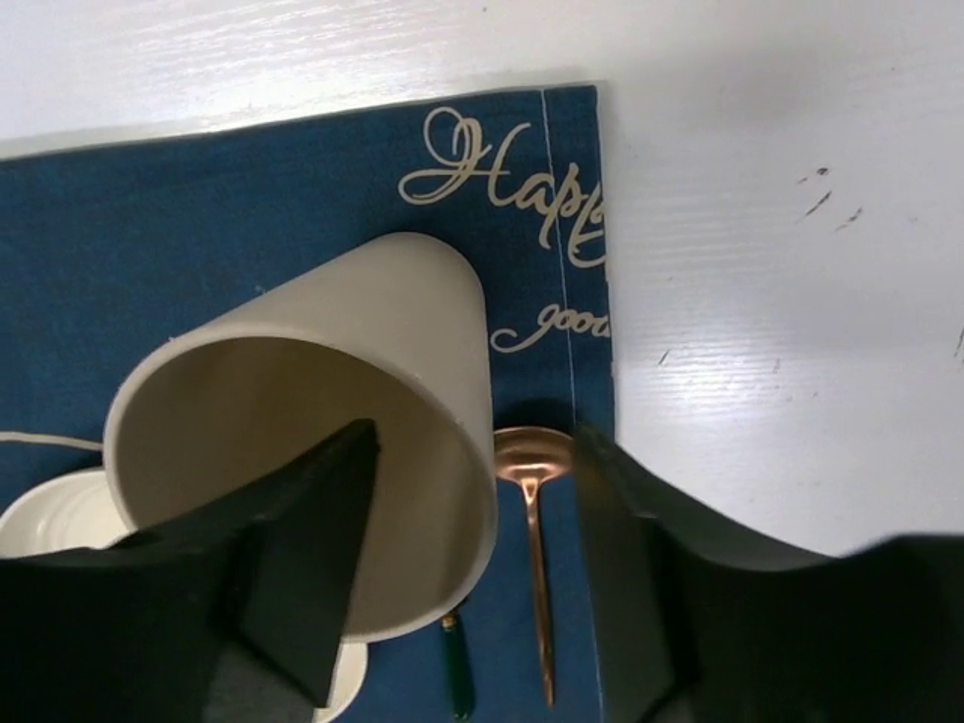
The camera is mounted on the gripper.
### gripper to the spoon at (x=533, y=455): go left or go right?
right

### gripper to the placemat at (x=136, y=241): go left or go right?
left

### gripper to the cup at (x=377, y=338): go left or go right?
left

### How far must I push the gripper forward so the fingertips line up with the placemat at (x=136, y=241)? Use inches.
4.2

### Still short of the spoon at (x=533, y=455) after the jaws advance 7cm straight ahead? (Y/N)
N.

